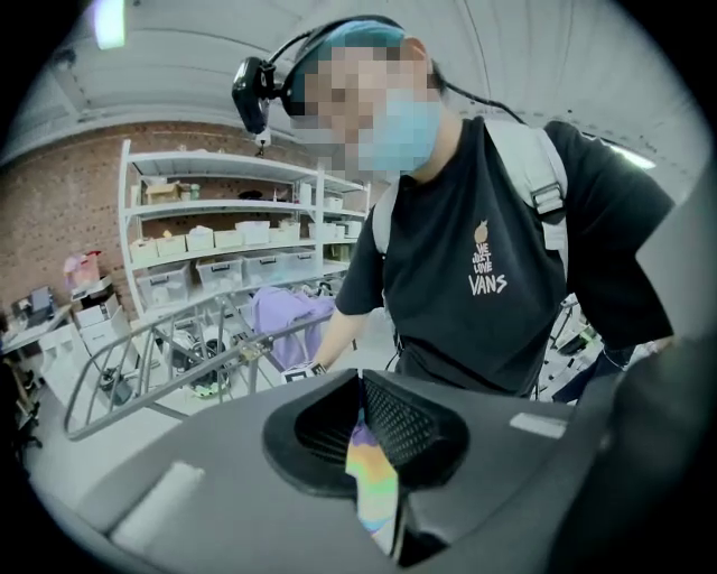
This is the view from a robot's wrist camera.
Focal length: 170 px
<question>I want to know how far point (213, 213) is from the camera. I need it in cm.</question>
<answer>The distance from the camera to point (213, 213) is 153.4 centimetres.</answer>
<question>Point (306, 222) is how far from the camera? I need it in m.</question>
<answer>The camera is separated from point (306, 222) by 2.505 metres.</answer>
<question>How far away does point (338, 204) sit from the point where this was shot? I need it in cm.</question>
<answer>Point (338, 204) sits 226.2 centimetres from the camera.</answer>
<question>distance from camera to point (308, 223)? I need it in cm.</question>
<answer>The distance from the camera to point (308, 223) is 254.5 centimetres.</answer>
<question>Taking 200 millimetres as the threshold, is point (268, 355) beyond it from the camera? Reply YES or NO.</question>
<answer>YES.</answer>
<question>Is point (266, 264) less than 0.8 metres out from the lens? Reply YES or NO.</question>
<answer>NO.</answer>
